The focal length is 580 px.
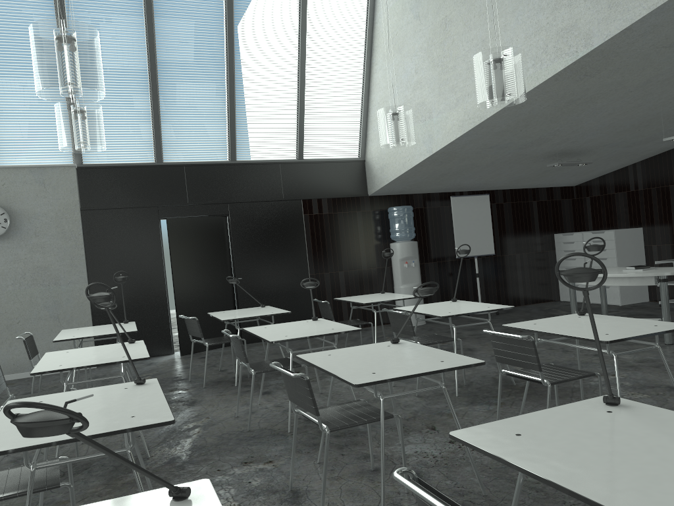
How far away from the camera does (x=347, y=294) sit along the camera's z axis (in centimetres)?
871

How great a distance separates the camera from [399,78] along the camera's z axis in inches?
303

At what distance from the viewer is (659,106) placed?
21.2 ft

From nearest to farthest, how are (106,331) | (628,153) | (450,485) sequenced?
1. (450,485)
2. (106,331)
3. (628,153)

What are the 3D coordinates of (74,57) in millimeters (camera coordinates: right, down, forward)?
(-1432, -1063, 3180)

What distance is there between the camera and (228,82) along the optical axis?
7788 millimetres

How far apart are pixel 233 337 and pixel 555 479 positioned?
3.21 m

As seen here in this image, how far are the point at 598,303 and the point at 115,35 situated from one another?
803cm

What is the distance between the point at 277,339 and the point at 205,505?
103 inches

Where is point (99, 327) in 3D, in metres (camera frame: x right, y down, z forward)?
(-2.39, 0.74, 5.86)

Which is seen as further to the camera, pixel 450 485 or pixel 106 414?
pixel 450 485

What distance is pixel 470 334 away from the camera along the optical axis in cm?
749

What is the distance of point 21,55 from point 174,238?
9.07ft

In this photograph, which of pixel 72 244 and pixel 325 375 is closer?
pixel 325 375

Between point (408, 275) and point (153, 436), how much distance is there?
16.6 feet

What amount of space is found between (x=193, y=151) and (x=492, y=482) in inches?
244

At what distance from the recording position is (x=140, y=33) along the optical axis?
7263 millimetres

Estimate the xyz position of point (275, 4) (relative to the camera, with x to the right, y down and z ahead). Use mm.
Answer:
(-816, -3295, 7741)

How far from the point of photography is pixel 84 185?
24.4 feet

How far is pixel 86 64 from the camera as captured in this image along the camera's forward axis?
3222 millimetres

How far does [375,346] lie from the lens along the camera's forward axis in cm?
350

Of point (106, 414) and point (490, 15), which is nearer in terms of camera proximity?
point (106, 414)

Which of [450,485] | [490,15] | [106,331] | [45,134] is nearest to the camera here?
[450,485]
